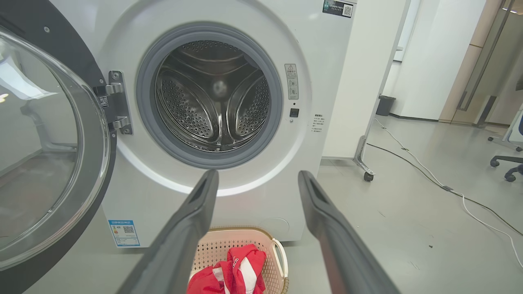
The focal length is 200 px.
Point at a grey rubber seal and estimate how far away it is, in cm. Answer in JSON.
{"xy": [142, 98], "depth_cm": 45.0}
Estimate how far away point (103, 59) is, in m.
0.394
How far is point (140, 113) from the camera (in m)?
0.461
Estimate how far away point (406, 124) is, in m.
2.792
